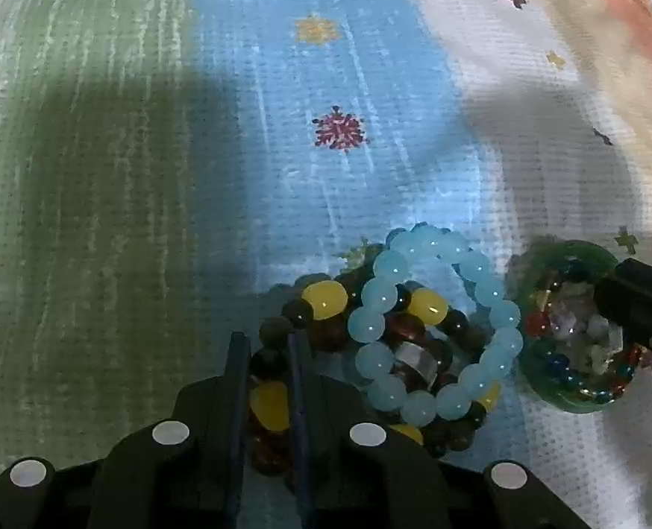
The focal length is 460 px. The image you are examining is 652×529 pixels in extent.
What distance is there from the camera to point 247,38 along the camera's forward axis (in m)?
0.18

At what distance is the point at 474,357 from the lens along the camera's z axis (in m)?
0.15

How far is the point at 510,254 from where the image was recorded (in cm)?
17.2

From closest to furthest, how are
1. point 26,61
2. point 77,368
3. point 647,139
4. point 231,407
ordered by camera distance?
point 231,407 → point 77,368 → point 26,61 → point 647,139

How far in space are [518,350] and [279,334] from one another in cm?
8.6

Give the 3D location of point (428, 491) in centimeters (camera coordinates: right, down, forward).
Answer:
(1.7, 3.6, 6.6)

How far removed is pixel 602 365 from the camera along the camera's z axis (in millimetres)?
161

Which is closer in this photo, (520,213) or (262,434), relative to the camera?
(262,434)

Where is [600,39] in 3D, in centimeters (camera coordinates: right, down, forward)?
(19.3, -14.6, 24.4)

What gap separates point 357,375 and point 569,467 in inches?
3.99

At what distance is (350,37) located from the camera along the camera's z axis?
0.626 ft

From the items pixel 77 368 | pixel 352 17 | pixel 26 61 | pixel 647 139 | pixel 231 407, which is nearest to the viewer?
pixel 231 407

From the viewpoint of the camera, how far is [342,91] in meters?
0.18

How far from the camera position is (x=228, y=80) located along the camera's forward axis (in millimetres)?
170

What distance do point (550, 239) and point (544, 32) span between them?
143 millimetres

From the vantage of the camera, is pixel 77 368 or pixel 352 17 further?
pixel 352 17

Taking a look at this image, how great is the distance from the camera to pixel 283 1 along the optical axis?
0.19m

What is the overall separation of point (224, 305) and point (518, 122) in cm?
15.4

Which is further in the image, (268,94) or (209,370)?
(268,94)

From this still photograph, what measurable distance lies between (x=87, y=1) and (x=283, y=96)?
0.355 ft

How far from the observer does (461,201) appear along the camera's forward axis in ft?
0.57

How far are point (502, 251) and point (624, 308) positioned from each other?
0.185 feet

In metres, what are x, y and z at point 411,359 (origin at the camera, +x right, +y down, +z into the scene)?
(0.027, 0.030, 0.139)
